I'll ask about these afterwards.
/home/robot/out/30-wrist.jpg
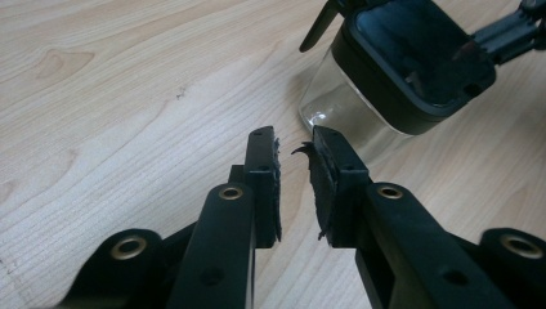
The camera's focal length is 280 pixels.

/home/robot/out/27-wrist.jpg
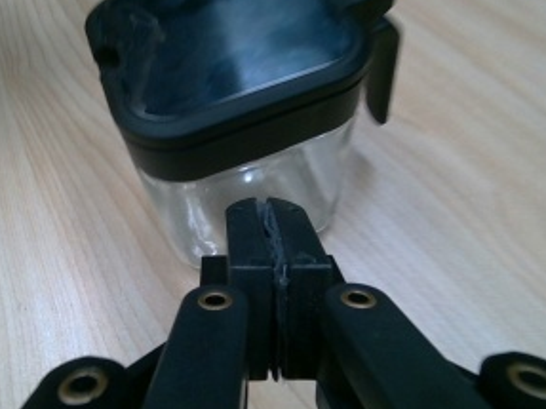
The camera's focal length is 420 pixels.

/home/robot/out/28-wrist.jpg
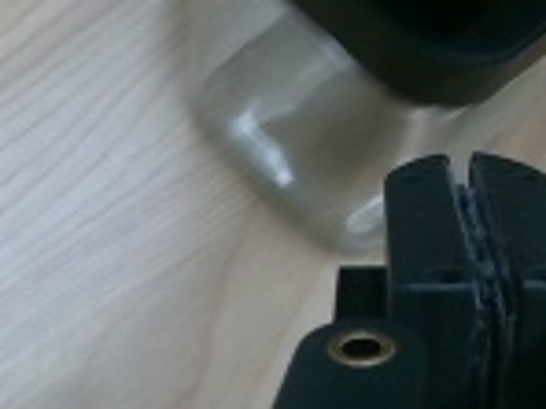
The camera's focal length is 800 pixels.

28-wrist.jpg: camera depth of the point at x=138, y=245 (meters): 0.200
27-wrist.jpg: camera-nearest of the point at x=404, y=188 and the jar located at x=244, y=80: jar located at x=244, y=80
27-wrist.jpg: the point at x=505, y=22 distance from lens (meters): 0.261
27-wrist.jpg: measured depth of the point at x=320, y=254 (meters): 0.083
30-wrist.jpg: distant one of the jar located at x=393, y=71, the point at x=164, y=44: point at x=164, y=44
